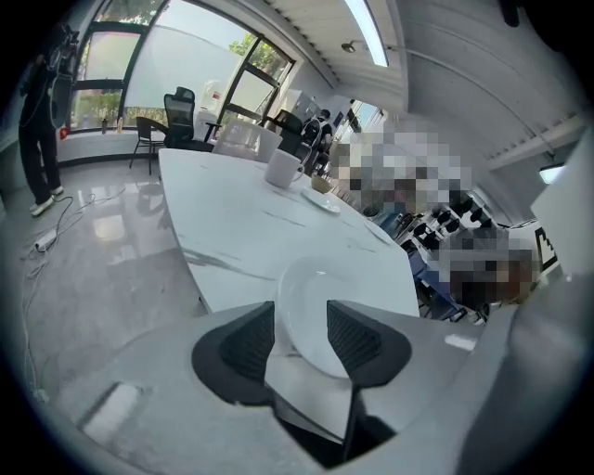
Looking at point (238, 319) and point (305, 329), the camera sits closer to point (238, 319).
In the real scene, point (260, 173) and point (212, 250) are separated by 36.3 centimeters, point to point.
Point (305, 329) and point (371, 246) sit about 33.9 centimeters from each other.
